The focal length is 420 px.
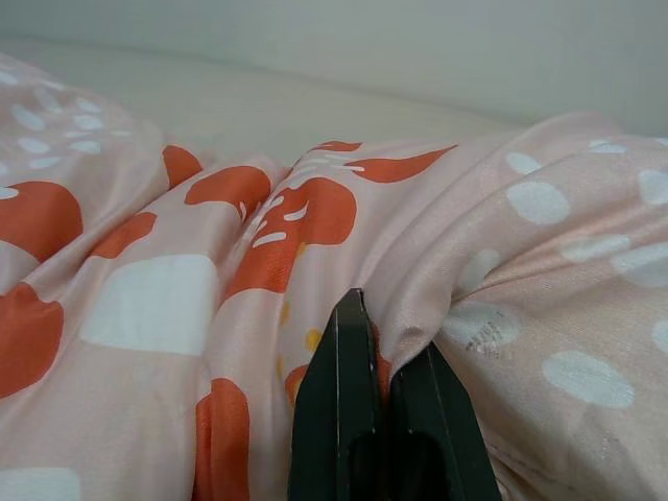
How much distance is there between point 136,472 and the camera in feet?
0.291

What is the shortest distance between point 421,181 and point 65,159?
0.155 m

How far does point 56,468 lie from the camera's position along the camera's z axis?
0.086 meters

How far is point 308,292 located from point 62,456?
64mm

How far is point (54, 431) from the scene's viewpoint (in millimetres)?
92

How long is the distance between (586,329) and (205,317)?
0.096 m

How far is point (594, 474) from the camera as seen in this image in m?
0.076

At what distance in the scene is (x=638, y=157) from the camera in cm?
10.0

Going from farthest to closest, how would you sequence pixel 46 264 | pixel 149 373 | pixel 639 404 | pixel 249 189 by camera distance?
pixel 249 189, pixel 46 264, pixel 149 373, pixel 639 404

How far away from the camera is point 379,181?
14.7 cm

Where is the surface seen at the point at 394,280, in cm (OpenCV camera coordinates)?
(1.2, 0.7, 8.8)

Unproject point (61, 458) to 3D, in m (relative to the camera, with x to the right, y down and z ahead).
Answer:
(-0.057, 0.044, 0.088)

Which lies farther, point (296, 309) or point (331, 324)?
point (296, 309)

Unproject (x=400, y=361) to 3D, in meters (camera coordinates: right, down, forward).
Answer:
(0.012, 0.021, 0.076)

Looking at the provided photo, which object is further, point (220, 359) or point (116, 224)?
point (116, 224)

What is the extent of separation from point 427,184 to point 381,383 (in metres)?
0.070

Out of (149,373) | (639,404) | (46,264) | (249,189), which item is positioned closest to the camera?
(639,404)

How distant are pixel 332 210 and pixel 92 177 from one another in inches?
4.49

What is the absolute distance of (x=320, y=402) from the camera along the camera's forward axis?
7.0 cm

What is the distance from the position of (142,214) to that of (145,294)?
0.051 m

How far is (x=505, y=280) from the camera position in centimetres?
9.2

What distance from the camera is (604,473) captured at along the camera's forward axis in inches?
2.94
